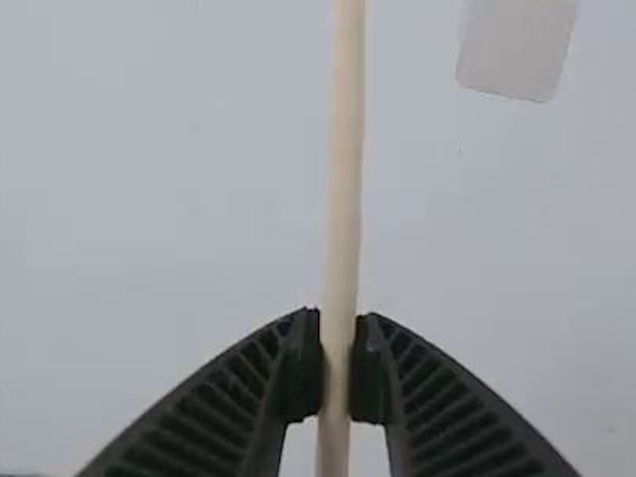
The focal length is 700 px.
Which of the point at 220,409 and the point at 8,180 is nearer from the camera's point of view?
the point at 220,409

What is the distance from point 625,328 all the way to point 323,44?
0.265 metres

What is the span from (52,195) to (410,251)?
0.817 ft

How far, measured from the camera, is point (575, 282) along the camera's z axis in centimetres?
44.1

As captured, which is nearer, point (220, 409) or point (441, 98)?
point (220, 409)

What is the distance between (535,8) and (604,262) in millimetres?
164

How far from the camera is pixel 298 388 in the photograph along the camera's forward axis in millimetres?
119

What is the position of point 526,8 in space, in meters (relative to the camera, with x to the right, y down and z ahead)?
(0.120, -0.134, 0.392)

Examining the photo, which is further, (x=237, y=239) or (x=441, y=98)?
(x=237, y=239)

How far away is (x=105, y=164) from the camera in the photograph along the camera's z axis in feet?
1.597

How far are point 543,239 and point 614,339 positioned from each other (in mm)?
83

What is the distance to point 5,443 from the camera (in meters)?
0.587

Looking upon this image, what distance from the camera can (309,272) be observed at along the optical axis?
0.481m

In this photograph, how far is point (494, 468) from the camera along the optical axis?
3.49 inches

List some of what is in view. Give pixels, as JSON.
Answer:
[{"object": "single chopstick", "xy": [343, 161]}]

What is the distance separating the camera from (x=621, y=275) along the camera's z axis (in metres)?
0.433

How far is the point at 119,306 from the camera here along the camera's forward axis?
524mm

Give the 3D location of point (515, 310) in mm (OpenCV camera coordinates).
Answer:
(130, 48, 457)
